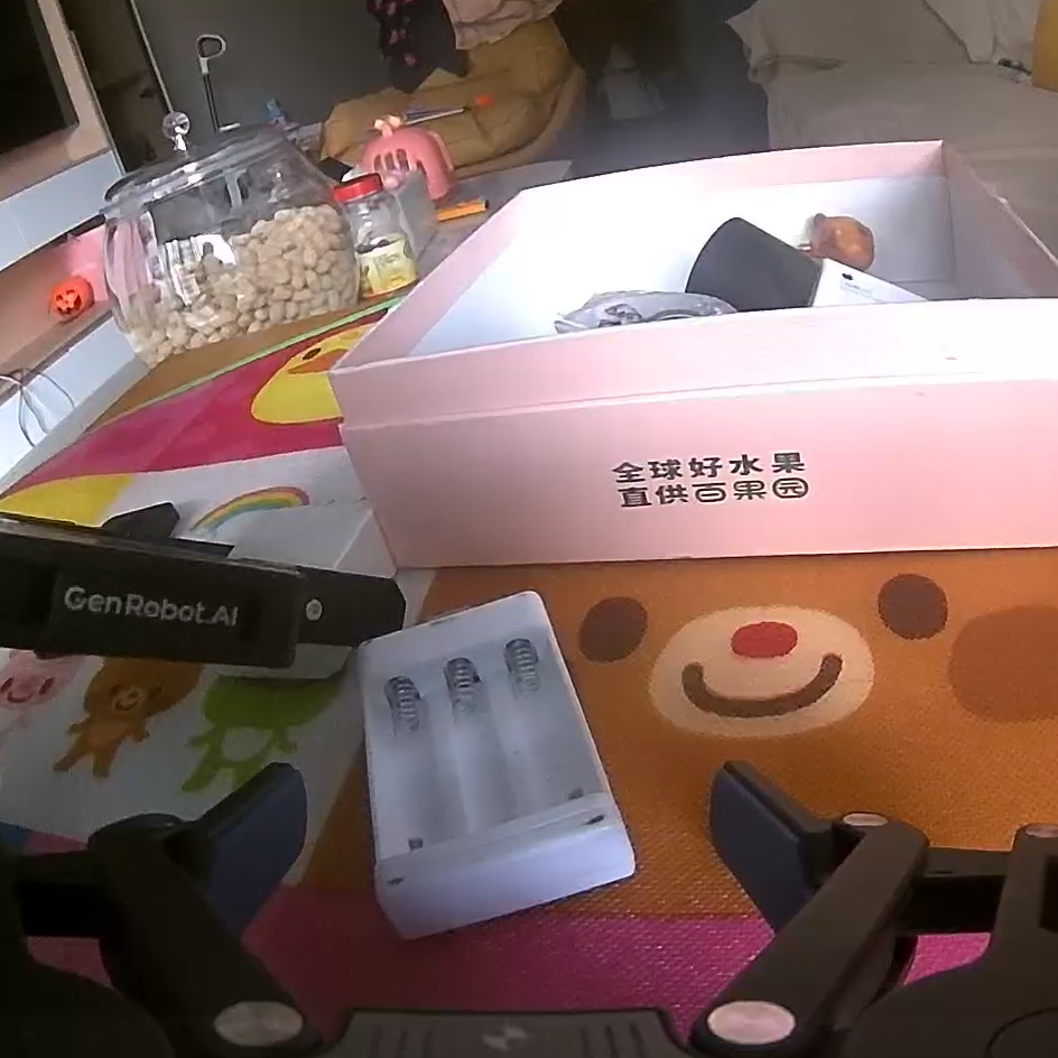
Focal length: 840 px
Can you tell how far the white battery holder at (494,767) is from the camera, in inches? The depth is 5.9 inches.
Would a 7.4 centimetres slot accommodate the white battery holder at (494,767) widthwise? Yes
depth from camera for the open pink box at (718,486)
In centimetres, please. Roughly 20.5 centimetres.
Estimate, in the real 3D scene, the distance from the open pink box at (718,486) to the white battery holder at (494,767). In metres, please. Somewhere around 0.097 metres.
